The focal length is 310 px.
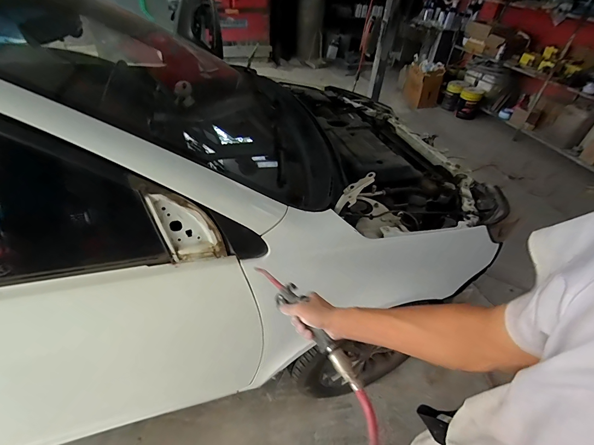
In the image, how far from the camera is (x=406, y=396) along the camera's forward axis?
1.367 meters

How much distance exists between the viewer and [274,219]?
2.555 feet

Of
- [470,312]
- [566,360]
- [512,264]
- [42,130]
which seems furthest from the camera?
[512,264]

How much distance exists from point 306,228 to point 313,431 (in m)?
0.940

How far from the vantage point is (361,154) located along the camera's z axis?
127.2 centimetres

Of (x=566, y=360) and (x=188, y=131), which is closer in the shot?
(x=566, y=360)

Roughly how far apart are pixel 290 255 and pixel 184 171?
32.0 centimetres

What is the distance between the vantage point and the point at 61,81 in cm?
149.2

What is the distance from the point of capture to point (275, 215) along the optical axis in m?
0.776

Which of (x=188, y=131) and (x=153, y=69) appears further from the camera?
(x=153, y=69)

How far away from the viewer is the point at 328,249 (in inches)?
32.70

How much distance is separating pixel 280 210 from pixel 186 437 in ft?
3.515

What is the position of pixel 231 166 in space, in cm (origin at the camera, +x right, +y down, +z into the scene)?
(-29.2, -25.1, 139.2)

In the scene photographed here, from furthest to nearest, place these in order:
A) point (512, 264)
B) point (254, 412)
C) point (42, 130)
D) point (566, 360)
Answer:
point (512, 264) > point (254, 412) > point (42, 130) > point (566, 360)

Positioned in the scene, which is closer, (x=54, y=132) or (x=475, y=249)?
(x=54, y=132)

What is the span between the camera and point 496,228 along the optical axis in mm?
1072

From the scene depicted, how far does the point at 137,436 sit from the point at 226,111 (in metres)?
1.379

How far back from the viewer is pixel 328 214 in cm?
81.1

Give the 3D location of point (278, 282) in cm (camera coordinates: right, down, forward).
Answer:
(-3.8, 12.4, 64.7)

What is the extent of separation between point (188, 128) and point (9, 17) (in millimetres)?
946

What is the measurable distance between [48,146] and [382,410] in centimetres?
144.7

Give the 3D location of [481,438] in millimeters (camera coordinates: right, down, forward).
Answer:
(217, 254, 366)

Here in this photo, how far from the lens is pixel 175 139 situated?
111.3 centimetres
